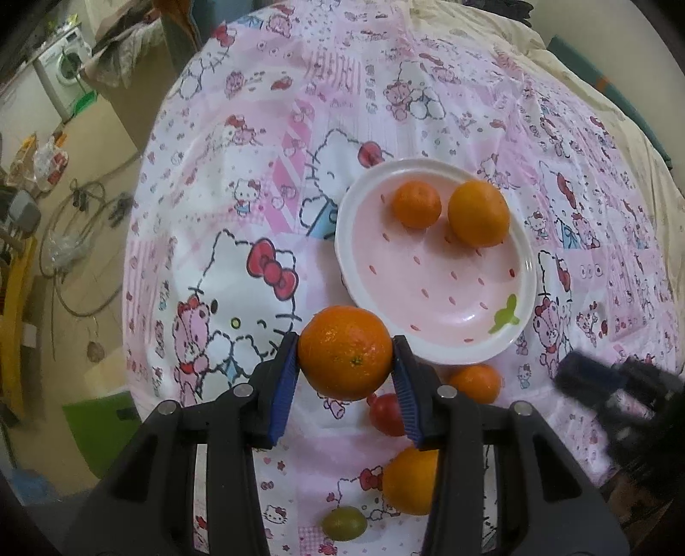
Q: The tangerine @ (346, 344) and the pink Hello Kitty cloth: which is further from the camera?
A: the pink Hello Kitty cloth
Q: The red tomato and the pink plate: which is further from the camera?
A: the pink plate
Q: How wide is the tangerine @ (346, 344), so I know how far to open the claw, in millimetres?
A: about 39 mm
